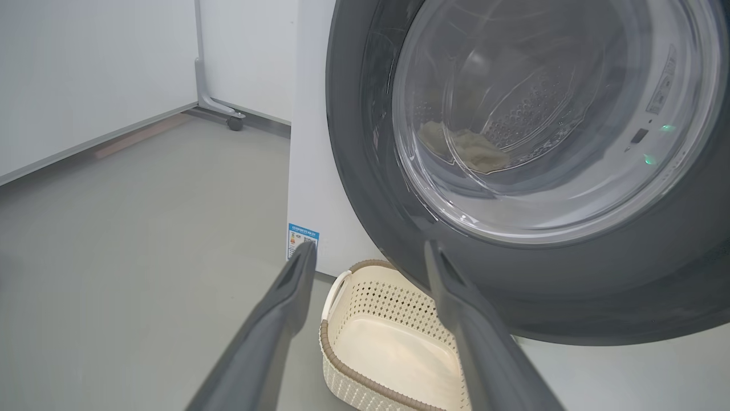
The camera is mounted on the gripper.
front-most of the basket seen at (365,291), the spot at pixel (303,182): The spot at pixel (303,182).
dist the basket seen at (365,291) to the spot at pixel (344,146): 10.9 inches.
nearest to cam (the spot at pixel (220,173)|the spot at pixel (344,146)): The spot at pixel (344,146).
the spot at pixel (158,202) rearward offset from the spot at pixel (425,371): 6.7 inches.
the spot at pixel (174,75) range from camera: 31.6 inches.
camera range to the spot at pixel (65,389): 13.1 inches.
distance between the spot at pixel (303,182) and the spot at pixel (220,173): 18.0 inches.
